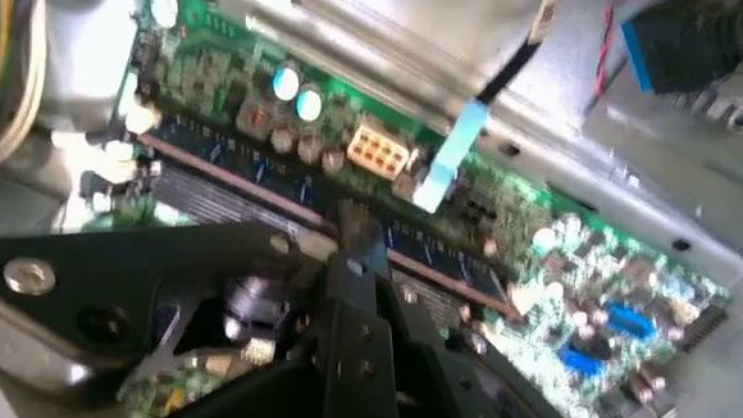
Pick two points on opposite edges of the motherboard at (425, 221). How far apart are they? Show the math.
Real span ~ 24.2 cm
Edges: (133, 46), (663, 364)
Apparent span = sqrt((663 - 133)**2 + (364 - 46)**2) = 618 px
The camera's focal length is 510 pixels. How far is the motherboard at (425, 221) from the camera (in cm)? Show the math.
Depth = focal length * real span / apparent span = 510 * 24.2 / 618 = 20.0 cm
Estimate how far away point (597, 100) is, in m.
0.179
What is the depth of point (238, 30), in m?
0.159
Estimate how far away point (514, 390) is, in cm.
10.4
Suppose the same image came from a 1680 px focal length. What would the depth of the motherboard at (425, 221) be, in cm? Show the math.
Depth = focal length * real span / apparent span = 1680 * 24.2 / 618 = 65.8 cm
